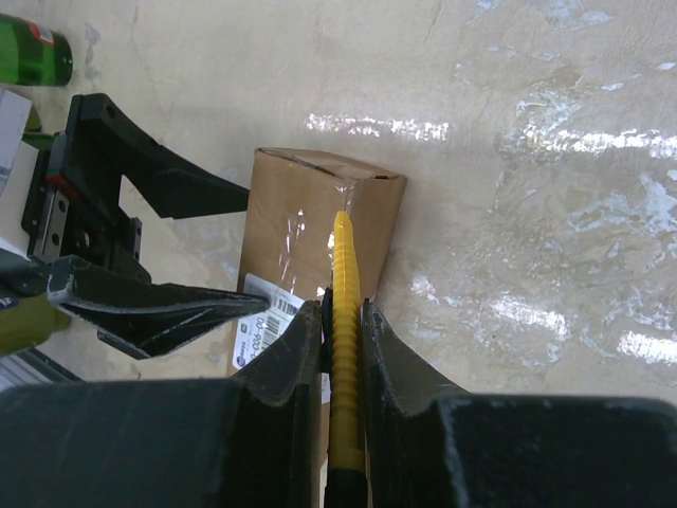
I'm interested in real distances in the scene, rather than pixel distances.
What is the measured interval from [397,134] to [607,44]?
0.124 m

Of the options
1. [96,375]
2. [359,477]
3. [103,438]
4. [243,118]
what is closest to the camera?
[103,438]

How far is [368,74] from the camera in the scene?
28.2cm

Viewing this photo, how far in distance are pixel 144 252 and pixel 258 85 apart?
239mm

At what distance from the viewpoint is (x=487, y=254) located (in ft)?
0.858

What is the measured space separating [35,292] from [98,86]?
0.318 metres

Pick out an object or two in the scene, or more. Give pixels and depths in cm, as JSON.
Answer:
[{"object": "yellow utility knife", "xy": [344, 318], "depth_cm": 12.8}]

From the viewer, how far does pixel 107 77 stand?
0.440 meters

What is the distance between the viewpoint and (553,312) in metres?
0.247

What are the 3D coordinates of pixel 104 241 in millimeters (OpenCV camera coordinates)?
(-144, -11, 245)

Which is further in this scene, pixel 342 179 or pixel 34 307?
pixel 34 307

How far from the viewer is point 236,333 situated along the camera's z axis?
0.293 m

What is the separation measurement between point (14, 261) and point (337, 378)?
20.4cm

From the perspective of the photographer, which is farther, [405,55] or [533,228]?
[405,55]

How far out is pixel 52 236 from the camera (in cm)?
20.4

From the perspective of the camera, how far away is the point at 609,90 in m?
0.213

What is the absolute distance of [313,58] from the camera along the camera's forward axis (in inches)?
11.91

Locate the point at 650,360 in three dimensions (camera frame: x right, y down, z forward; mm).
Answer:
(166, 55, 225)
